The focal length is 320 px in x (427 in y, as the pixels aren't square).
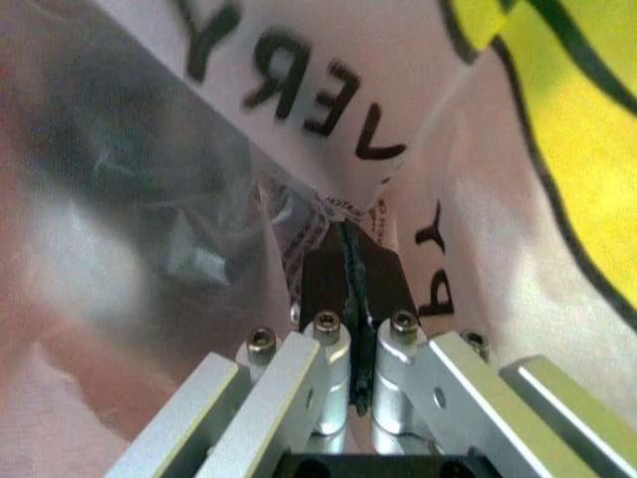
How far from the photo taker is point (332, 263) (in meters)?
0.116
